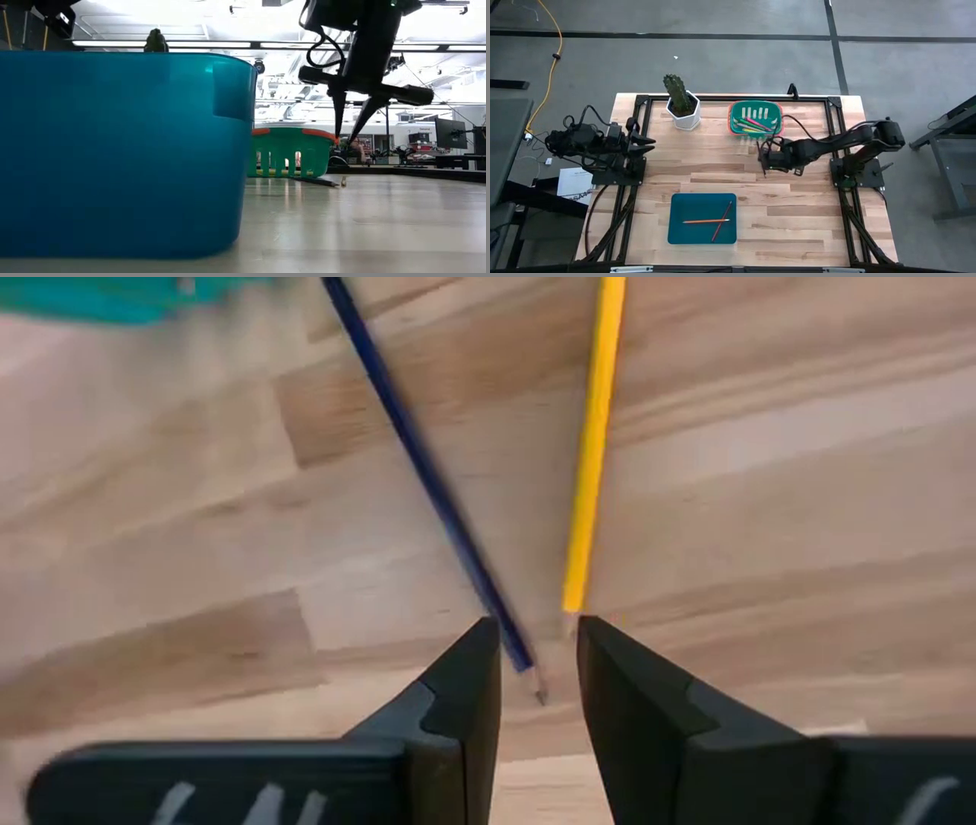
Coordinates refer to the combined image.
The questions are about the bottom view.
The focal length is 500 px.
### Am I to the right of the dark pencil at pixel (435, 492), meaning I should slide left?
Yes.

### Verify: TCP axis passes within 2 centimetres of the yellow pencil at pixel (594, 446).
No.

### How far must I push the gripper forward so the fingertips line up with the yellow pencil at pixel (594, 446)? A rough figure will do. Don't use digits.
Seven centimetres.

### how far ahead along the gripper direction is the dark pencil at pixel (435, 492)
A rough figure will do. Don't use digits.
Eight centimetres.

